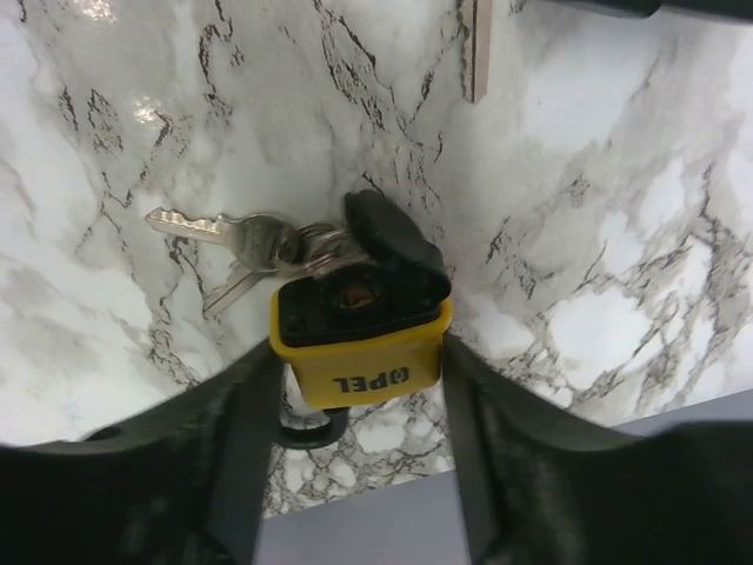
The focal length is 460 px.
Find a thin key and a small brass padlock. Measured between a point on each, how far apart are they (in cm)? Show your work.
Thin key: at (477, 67), depth ≈ 11.1 cm
Small brass padlock: at (359, 332), depth ≈ 11.9 cm
Gap across the image ≈ 7.1 cm
Depth gap = 11.9 - 11.1 = 0.8 cm
Total distance = sqrt(gap across the image^2 + depth gap^2) = sqrt(7.1^2 + 0.8^2) = 7.1 cm
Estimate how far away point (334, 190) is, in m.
0.125
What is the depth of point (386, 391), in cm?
13.9
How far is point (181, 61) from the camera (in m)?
0.101
